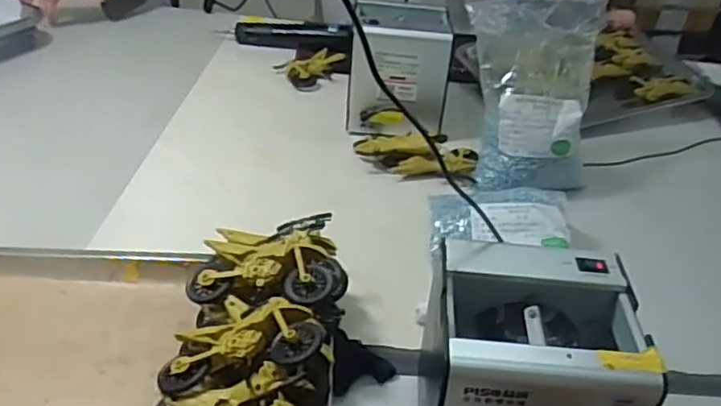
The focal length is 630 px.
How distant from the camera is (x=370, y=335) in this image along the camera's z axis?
0.562 metres

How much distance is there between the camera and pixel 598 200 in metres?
0.811

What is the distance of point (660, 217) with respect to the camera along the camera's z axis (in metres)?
0.748

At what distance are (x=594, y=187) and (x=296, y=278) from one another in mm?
486

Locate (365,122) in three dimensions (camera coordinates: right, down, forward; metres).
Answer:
(0.007, -0.105, 0.841)

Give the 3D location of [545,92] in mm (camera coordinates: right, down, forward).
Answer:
(215, -129, 730)

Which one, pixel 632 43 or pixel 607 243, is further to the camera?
pixel 632 43

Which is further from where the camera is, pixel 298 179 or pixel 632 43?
pixel 632 43

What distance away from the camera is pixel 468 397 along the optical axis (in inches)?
13.90

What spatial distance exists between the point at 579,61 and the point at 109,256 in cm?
55.3

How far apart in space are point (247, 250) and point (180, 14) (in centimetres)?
80.7

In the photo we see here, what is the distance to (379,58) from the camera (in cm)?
78.9

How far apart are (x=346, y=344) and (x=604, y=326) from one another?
21.1cm

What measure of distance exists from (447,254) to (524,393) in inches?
4.28

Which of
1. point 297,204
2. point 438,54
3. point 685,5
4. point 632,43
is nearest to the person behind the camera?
point 297,204

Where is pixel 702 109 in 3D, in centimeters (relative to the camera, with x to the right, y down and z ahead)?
(55.7, -15.3, 100.6)

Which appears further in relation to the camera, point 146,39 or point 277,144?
point 146,39

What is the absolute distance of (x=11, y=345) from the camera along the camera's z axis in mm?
522

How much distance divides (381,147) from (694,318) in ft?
1.353

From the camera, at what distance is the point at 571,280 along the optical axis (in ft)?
1.365

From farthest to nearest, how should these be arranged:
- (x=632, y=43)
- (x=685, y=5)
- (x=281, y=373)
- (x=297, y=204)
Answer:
(x=685, y=5) → (x=632, y=43) → (x=297, y=204) → (x=281, y=373)

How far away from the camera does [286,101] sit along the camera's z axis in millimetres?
928

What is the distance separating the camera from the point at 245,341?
45.0 cm
